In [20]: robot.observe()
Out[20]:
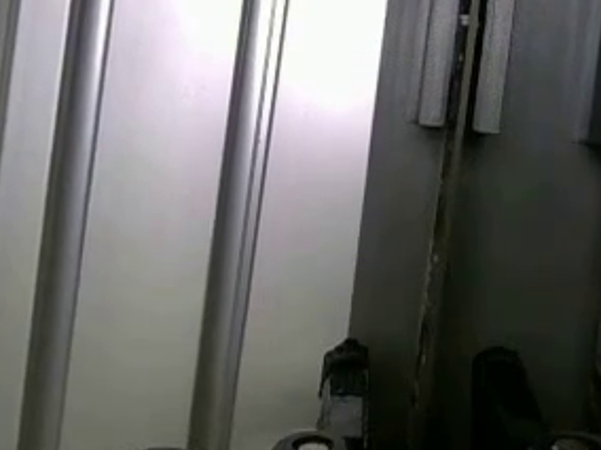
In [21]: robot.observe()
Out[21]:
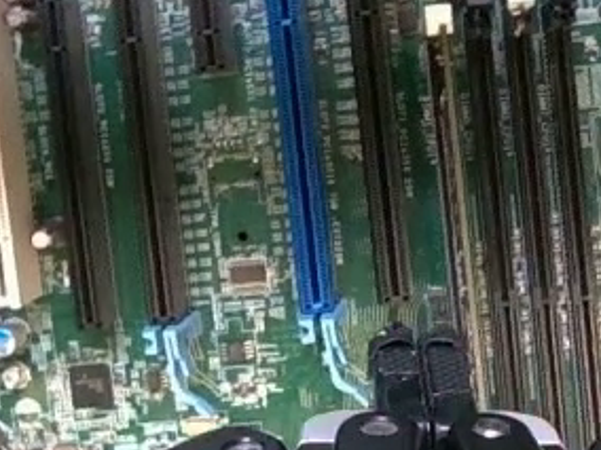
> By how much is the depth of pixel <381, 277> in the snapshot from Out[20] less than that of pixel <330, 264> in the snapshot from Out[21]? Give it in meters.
0.041 m
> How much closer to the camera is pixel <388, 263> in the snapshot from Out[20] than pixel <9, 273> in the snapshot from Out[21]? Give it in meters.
0.041 m
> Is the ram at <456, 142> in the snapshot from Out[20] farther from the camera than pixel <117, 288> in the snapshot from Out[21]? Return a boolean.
false
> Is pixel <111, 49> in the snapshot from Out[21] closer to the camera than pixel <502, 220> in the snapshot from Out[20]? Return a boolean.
false
